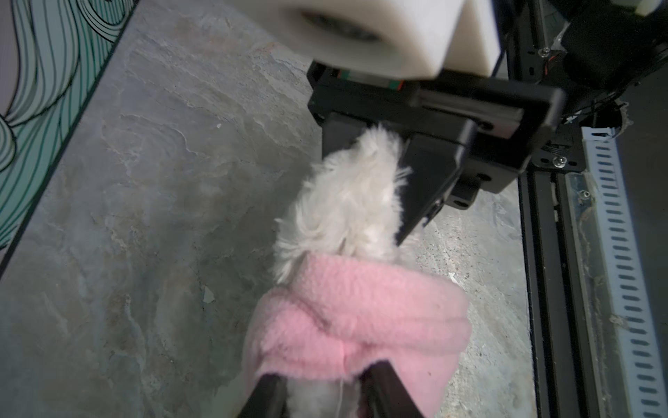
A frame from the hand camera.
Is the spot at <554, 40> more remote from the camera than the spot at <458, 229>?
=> Yes.
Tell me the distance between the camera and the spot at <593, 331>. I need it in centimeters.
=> 26.5 cm.
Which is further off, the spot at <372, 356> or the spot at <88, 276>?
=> The spot at <88, 276>.
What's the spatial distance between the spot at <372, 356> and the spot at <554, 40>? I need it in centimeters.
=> 55.6 cm.
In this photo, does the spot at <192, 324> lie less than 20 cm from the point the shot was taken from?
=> No.
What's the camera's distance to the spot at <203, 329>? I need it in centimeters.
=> 29.6 cm.
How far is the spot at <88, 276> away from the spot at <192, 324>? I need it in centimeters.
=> 17.1 cm.
